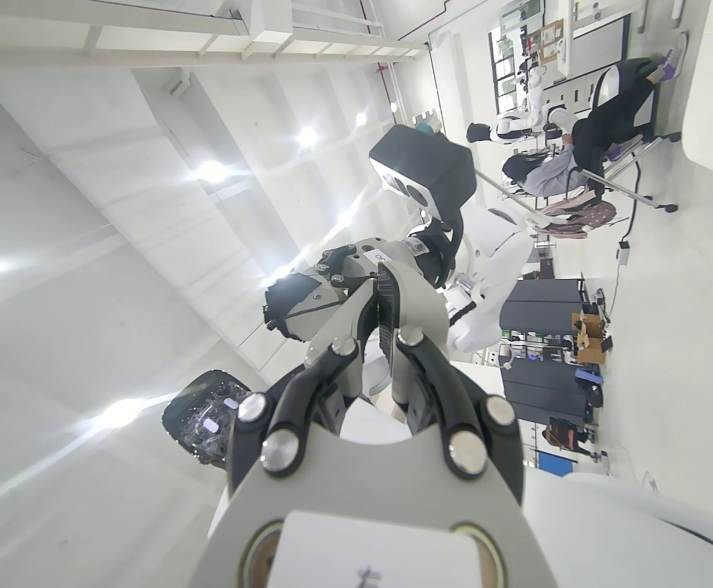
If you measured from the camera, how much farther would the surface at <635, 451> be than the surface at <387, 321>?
2.59 meters
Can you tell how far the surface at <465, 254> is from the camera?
0.24 meters
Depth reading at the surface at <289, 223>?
4.81 meters
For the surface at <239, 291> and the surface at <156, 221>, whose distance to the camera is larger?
the surface at <239, 291>
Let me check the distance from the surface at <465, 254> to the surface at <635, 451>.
4.15 meters
